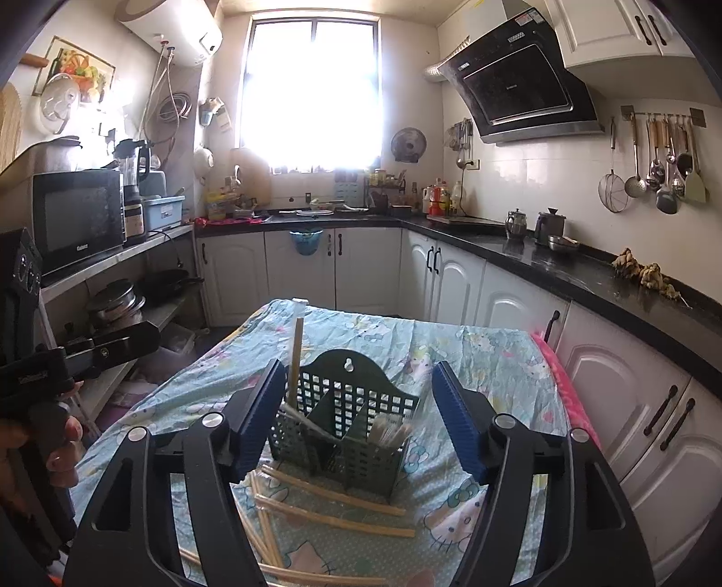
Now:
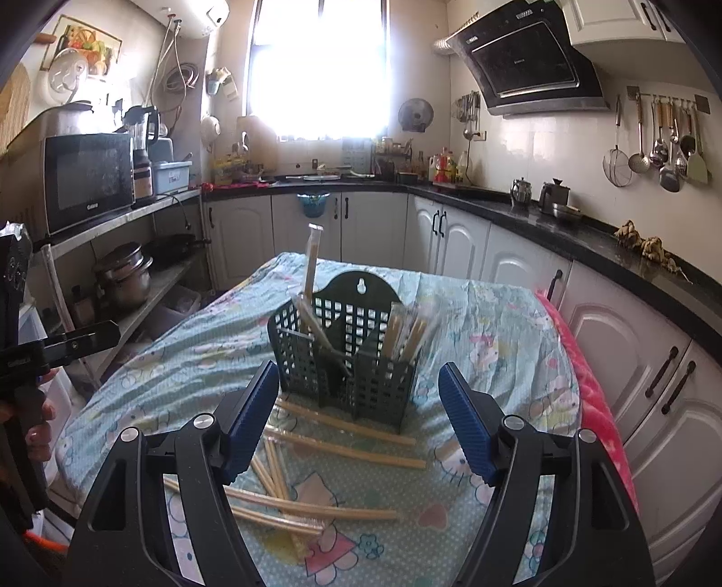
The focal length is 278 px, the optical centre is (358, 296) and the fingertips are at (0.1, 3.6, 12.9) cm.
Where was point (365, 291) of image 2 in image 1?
[353, 370]
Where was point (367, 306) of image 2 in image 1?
[355, 384]
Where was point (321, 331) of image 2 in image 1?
[309, 412]
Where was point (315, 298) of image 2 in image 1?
[303, 372]
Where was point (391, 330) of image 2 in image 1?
[378, 423]
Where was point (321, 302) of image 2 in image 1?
[309, 376]
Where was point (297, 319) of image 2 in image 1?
[284, 392]
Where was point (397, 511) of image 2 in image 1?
[386, 578]
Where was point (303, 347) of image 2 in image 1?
[292, 427]
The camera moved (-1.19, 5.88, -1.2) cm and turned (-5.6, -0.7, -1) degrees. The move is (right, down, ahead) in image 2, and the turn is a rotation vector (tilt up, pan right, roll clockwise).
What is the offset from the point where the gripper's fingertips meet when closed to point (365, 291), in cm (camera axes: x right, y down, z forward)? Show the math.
In image 1: (353, 370)
Lens distortion: small
With the camera's turn undone = (353, 370) rotated by (5.6, 0.7, 1) degrees = (355, 341)
Parallax in y = 341 - 291 = 50 px
Pixels from centre = 341 - 296 = 45 px
Depth = (focal length * move down - pixels from centre * move ahead) / parallax = (278 * 5.88 - 45 * (-1.2)) / 50 = (1634.64 - (-54)) / 50 = 1688.64 / 50 = 33.8 cm
Right of the camera = (x - centre x) * depth / focal length = (365 - 358) * 33.8 / 278 = 0.9 cm
Down from the camera = (y - centre y) * depth / focal length = (291 - 296) * 33.8 / 278 = -0.6 cm
From the fingertips = (right, down, depth) - fingertips = (0.9, -0.6, 33.8) - (0.1, 3.6, 12.9) = (0.8, -4.2, 20.9) cm
Between the fingers? no
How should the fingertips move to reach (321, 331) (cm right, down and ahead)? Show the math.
In image 1: (309, 412)
Lens distortion: too large to triangulate
Depth ≈ 26.0 cm
Right of the camera = (x - centre x) * depth / focal length = (321 - 358) * 26.0 / 278 = -3.5 cm
Down from the camera = (y - centre y) * depth / focal length = (331 - 296) * 26.0 / 278 = 3.3 cm
From the fingertips = (right, down, depth) - fingertips = (-3.5, 3.3, 26.0) - (0.1, 3.6, 12.9) = (-3.6, -0.3, 13.1) cm
Between the fingers? no
